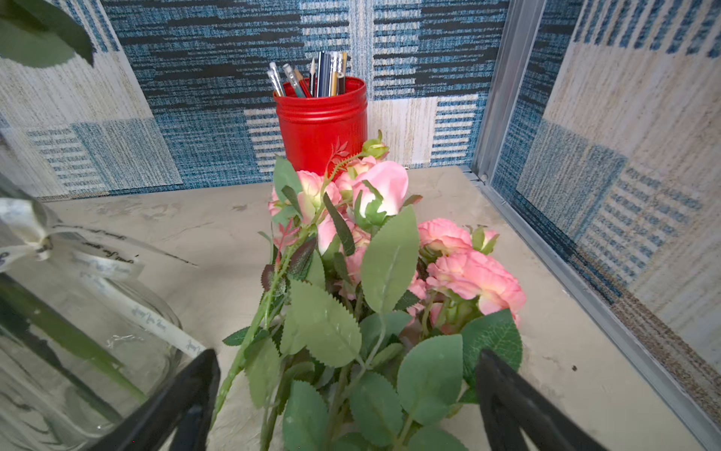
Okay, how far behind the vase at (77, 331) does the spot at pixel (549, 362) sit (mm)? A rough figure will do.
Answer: 52 mm
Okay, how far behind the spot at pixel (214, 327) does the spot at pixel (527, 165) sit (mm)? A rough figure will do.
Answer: 158 mm
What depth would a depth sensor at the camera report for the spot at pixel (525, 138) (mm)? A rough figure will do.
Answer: 398 mm
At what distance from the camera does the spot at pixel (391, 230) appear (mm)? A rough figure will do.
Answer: 175 mm
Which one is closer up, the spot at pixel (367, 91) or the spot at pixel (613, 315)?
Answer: the spot at pixel (613, 315)
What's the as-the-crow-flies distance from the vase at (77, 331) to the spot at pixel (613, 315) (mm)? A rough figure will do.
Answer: 479 mm
